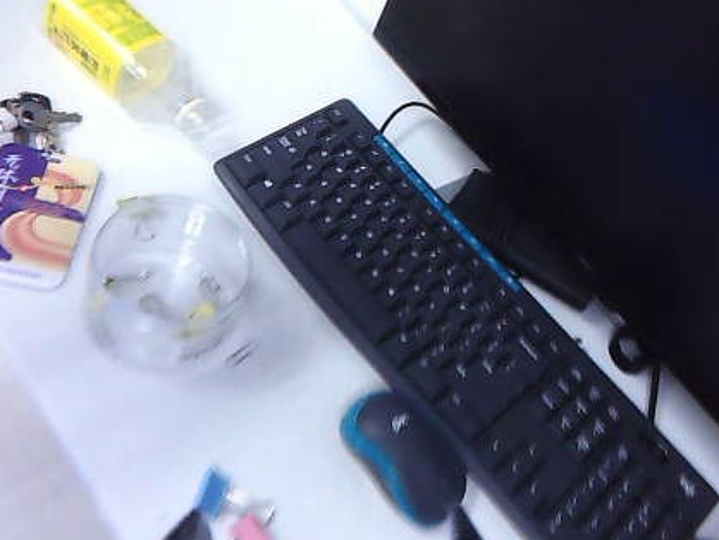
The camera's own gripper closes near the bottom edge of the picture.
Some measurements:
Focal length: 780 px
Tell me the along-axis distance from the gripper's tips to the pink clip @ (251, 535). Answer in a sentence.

The forward distance from the fingertips along the gripper's pointing direction to the pink clip @ (251, 535) is 23.6 centimetres.

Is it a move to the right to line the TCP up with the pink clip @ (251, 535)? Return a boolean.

false

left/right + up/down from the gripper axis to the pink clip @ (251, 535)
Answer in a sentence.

To line the gripper up with the pink clip @ (251, 535) in its own frame, it should move 9.0 centimetres to the left and 32.7 centimetres down.

